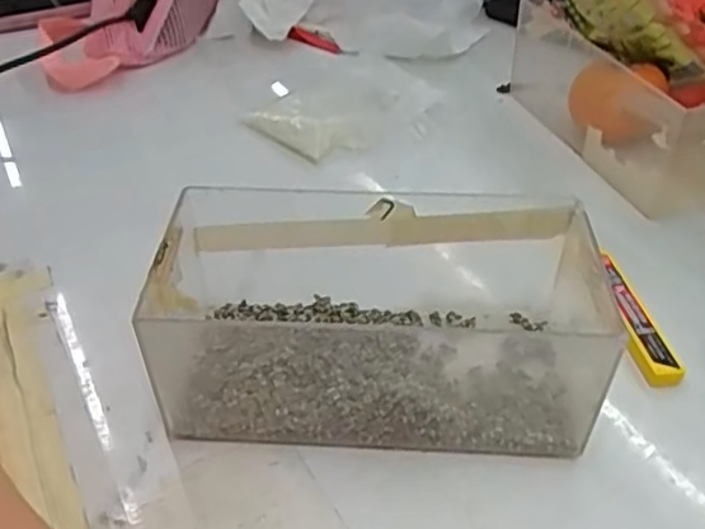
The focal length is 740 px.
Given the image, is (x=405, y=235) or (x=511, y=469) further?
(x=405, y=235)

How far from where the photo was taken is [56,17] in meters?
0.614

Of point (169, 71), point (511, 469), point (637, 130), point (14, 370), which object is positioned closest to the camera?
point (511, 469)

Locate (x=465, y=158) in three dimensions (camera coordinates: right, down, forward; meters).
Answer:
(0.077, -0.073, 0.510)

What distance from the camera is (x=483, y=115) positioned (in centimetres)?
53.9

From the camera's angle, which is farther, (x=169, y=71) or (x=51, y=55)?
(x=169, y=71)

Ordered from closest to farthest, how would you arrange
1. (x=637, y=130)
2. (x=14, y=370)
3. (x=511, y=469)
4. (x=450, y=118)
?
(x=511, y=469) → (x=14, y=370) → (x=637, y=130) → (x=450, y=118)

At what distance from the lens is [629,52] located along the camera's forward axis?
484mm

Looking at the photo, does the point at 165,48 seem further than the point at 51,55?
Yes

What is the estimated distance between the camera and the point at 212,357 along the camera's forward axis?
0.345m

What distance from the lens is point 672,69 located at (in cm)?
48.2

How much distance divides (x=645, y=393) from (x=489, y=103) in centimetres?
28.0

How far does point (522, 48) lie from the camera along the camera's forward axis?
54.5 cm

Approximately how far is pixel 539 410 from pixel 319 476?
9.7cm

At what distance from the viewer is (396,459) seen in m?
0.306

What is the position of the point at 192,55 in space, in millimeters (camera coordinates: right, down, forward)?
(-135, -177, 622)

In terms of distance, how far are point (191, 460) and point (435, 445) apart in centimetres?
10.1

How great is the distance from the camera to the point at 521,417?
309 millimetres

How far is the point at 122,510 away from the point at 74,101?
0.385 m

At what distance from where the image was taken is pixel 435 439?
1.002 ft

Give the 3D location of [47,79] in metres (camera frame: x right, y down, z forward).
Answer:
(-0.231, -0.140, 0.554)

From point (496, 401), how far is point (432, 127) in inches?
10.10

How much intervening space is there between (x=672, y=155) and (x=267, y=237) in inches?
9.00
